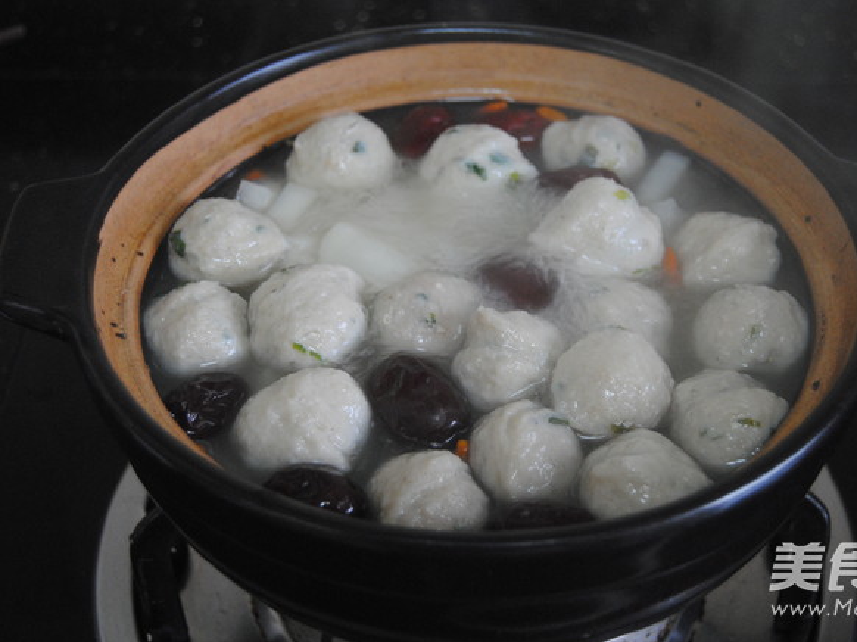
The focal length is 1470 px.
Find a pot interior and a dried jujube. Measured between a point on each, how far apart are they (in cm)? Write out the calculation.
Pot interior: pixel (476, 83), depth: about 54.3 cm
Dried jujube: pixel (418, 401), depth: about 43.2 cm
Gap in the image plane: about 11.3 cm
Depth gap = 54.3 - 43.2 = 11.1 cm
Total distance = sqrt(gap in the image plane^2 + depth gap^2) = sqrt(11.3^2 + 11.1^2) = 15.8 cm
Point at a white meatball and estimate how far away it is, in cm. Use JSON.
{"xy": [304, 421], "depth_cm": 42.7}
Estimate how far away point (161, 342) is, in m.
0.454
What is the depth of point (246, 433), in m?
0.433
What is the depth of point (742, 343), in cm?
45.3
